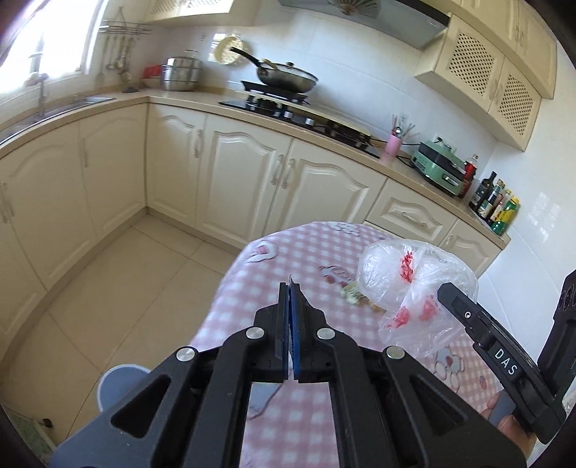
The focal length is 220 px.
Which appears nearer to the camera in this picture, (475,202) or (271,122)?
(271,122)

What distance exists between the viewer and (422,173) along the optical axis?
3.105 feet

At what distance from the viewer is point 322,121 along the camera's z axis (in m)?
1.047

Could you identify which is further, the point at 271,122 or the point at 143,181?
the point at 143,181

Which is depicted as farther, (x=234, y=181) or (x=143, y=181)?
(x=143, y=181)

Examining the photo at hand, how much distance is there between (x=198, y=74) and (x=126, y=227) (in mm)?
1092

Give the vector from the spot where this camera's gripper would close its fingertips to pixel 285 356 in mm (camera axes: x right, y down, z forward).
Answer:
(-1, 10, -58)

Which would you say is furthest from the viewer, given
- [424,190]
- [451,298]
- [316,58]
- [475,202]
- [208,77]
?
[208,77]

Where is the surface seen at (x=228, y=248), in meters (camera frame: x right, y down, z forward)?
(-0.344, 0.083, 1.261)

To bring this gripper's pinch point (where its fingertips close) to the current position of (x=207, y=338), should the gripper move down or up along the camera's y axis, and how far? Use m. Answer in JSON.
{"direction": "down", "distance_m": 0.084}

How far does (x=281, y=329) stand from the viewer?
86 millimetres

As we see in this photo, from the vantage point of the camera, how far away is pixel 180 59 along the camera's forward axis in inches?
37.32

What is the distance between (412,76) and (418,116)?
0.271 meters

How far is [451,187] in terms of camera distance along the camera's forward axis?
2.779 ft

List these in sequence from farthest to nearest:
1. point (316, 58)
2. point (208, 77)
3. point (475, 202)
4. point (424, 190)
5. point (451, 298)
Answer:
point (208, 77), point (316, 58), point (475, 202), point (424, 190), point (451, 298)

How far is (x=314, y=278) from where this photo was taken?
33.6 cm

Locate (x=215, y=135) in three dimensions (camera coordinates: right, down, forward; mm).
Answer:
(-323, -445, 892)

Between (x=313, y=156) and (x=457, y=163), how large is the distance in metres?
0.696

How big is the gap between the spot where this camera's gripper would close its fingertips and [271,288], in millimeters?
172

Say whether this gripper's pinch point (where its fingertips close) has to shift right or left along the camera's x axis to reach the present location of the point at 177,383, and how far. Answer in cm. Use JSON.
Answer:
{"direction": "left", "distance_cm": 3.3}

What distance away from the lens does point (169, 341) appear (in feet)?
2.555

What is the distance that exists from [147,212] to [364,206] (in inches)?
52.34

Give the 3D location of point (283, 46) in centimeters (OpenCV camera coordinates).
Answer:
(-2.4, -118.9, 103.2)

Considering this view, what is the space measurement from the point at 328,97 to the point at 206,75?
88.7cm

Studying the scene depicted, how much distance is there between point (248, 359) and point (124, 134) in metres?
1.218

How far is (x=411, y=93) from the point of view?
3.298 ft

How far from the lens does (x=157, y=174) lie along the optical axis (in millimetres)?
1099
